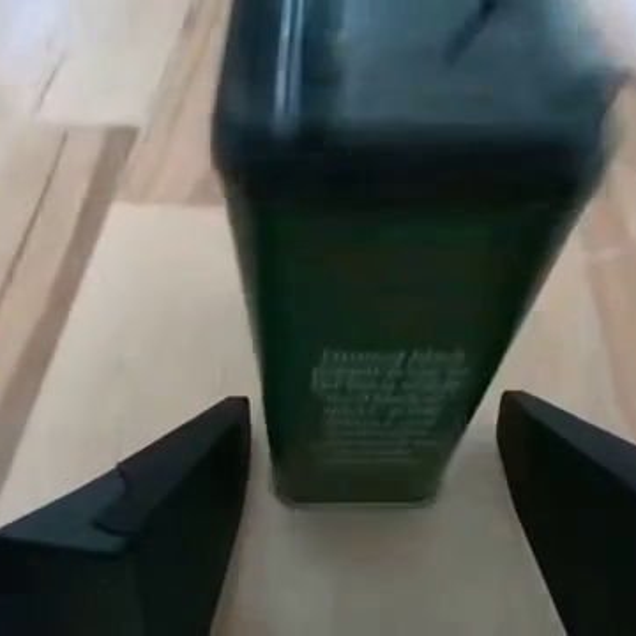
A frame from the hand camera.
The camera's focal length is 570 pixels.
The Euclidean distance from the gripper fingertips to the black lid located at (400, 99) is 73 mm.
